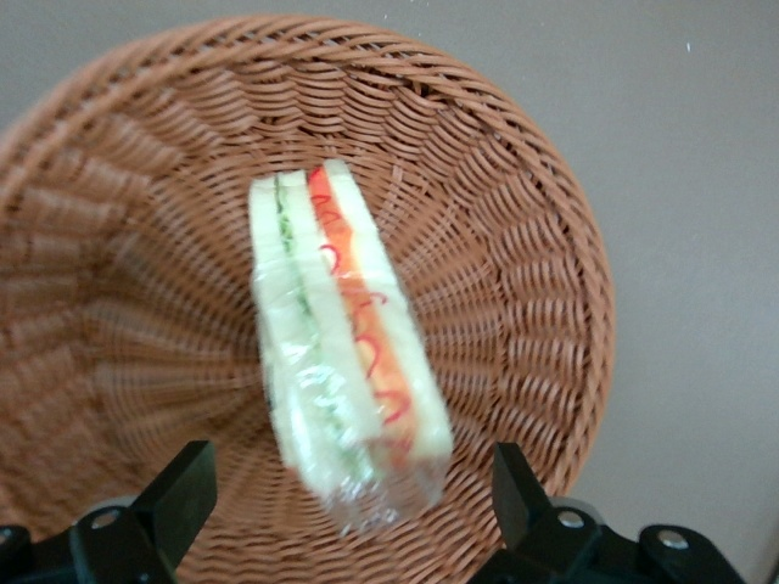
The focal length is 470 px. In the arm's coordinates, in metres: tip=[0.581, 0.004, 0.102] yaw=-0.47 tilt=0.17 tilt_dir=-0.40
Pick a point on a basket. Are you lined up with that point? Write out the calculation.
Basket: at (128, 340)
Spot straight below the gripper: (357, 449)
Gap right in the image ~ -0.103 m
Gap up in the image ~ 0.023 m
Image right, in the arm's axes = (cos(yaw), sin(yaw)) = (cos(-0.47), sin(-0.47)) = (0.892, -0.453)
Image up, in the arm's axes = (-sin(yaw), cos(yaw)) = (0.453, 0.892)
Move = gap right * image right + gap up * image up = -0.103 * (0.892, -0.453) + 0.023 * (0.453, 0.892) = (-0.081, 0.067) m
New position = tip + move = (0.581, 0.004) + (-0.081, 0.067) = (0.500, 0.071) m
Length of the move = sqrt((-0.081)**2 + 0.067**2) = 0.105 m
Lined up (within 0.02 m)? 0.105 >= 0.02, so no
